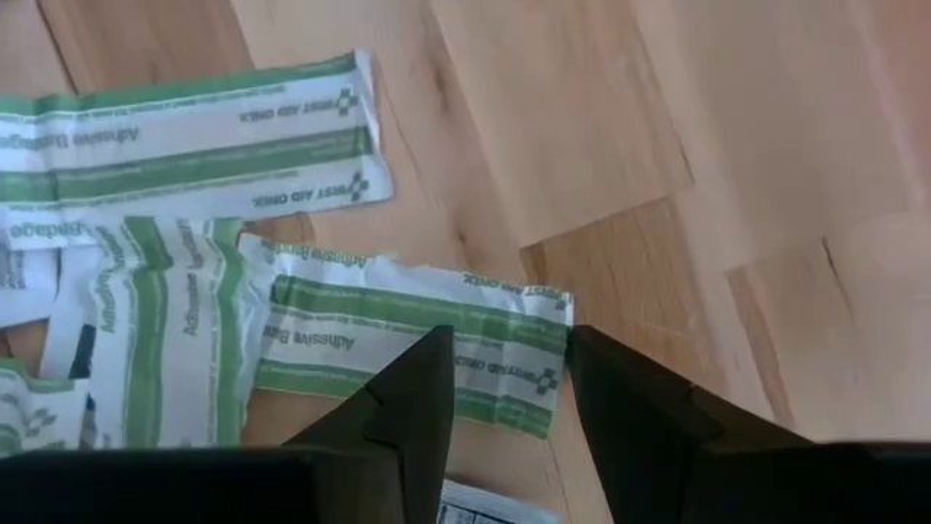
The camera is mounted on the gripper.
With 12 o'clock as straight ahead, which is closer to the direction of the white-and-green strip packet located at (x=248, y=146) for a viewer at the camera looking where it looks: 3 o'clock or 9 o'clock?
9 o'clock
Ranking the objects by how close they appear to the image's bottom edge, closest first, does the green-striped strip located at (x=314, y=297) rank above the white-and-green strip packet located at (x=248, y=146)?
yes
